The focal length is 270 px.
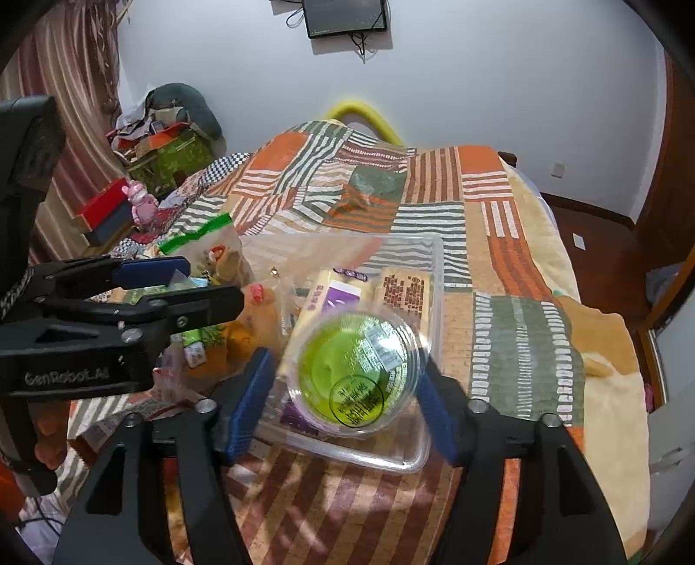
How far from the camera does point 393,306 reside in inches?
6.52

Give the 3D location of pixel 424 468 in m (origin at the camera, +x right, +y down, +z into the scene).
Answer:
(0.054, 0.112, 0.134)

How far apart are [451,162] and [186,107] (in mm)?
1589

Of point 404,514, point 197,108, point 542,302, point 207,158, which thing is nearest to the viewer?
point 404,514

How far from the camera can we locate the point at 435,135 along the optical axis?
4.035 feet

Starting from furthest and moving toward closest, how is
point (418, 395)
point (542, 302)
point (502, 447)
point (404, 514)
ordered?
point (542, 302) > point (404, 514) > point (418, 395) > point (502, 447)

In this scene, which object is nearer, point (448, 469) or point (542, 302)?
point (448, 469)

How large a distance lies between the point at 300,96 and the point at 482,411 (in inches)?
63.36

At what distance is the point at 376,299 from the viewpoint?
0.172 m

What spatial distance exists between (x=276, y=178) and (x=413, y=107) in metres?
1.033

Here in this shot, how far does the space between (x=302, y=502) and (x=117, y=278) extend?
182mm

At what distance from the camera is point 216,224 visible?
0.203 meters

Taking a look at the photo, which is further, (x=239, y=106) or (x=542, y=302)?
(x=239, y=106)

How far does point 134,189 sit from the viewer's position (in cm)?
78.0

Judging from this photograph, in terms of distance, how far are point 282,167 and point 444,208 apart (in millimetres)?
404

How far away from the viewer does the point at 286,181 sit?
0.560 metres

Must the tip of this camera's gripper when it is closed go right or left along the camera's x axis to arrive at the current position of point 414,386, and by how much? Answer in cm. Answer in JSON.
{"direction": "right", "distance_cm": 2.7}

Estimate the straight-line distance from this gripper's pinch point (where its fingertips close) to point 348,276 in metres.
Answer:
0.078

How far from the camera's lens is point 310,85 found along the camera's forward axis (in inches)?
45.13

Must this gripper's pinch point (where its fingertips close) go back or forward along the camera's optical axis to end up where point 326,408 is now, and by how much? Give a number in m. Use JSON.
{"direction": "back", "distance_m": 0.031}

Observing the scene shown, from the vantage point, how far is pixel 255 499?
0.430 ft

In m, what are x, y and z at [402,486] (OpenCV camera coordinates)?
(0.039, 0.121, 0.129)

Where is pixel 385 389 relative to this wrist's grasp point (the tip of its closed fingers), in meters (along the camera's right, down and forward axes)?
(0.016, 0.000, -0.036)

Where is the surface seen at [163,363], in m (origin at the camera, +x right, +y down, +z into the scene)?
(-0.109, 0.046, 0.136)

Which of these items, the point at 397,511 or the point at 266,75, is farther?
the point at 266,75

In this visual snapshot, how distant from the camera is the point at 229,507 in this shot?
0.041 m

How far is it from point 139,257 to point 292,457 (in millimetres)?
759
